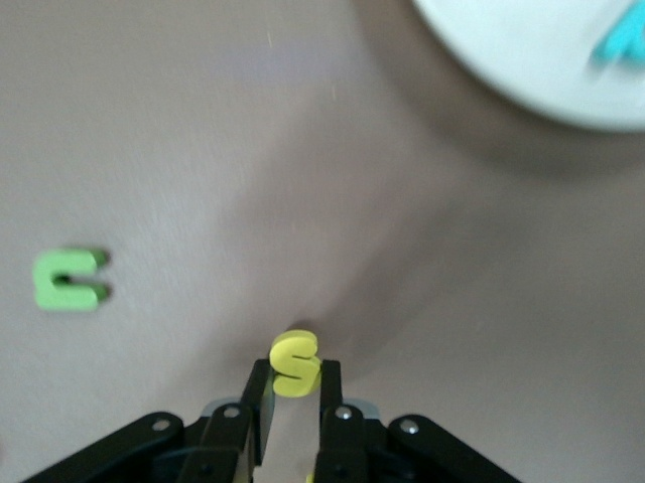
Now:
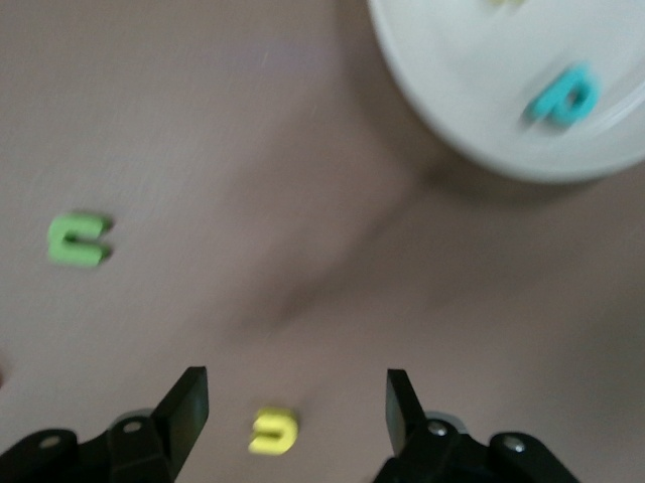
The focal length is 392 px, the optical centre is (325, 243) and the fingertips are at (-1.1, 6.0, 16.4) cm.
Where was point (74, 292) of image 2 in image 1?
[72, 342]
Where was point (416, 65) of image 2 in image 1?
[454, 15]
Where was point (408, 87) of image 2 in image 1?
[449, 36]
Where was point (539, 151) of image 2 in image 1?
[620, 100]
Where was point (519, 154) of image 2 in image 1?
[597, 105]
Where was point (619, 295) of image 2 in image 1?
out of view
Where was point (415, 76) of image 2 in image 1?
[456, 25]
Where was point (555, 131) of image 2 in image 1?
[634, 74]
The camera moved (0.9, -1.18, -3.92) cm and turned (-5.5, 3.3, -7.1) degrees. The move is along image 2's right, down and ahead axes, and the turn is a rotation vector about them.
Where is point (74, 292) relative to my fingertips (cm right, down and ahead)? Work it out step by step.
Match in image 1: (72, 342)
Lens distortion: small
Corrected for the turn = (72, 342) rotated by (5.5, -3.3, 7.1) degrees = (35, 272)
Disparity in x = 35 − 74 = -39 px
Pixels from centre = 35 − 325 = -290 px
Depth = (focal length × move right − pixels from centre × move ahead) / disparity = (392 × 0.9 − (-290) × (-3.92)) / (-39) = (352.8 − 1136.8) / (-39) = -784 / (-39) = 20.1 cm
Right of the camera ≈ -13.0 cm
Down from the camera ≈ 2.6 cm
Offset = (right, down, depth) − fingertips = (-13.0, 2.6, 20.1) − (-1.1, 6.0, 16.4) = (-11.9, -3.4, 3.7) cm
Between the fingers? no
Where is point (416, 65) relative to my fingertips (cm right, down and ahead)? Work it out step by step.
Match in image 1: (454, 15)
Lens distortion: small
Corrected for the turn = (454, 15) rotated by (5.5, -3.3, 7.1) degrees = (467, -16)
Disparity in y = -16 − 65 = -81 px
Pixels from centre = -16 − 243 = -259 px
Depth = (focal length × move down − pixels from centre × move ahead) / disparity = (392 × (-1.18) − (-259) × (-3.92)) / (-81) = (-462.56 − 1015.28) / (-81) = -1477.84 / (-81) = 18.2 cm
Right of the camera = (x − centre x) × depth / focal length = (416 − 325) × 18.2 / 392 = 4.2 cm
Down from the camera = (y − centre y) × depth / focal length = (65 − 243) × 18.2 / 392 = -8.3 cm
Offset = (right, down, depth) − fingertips = (4.2, -8.3, 18.2) − (-1.1, 6.0, 16.4) = (5.3, -14.3, 1.8) cm
Between the fingers? no
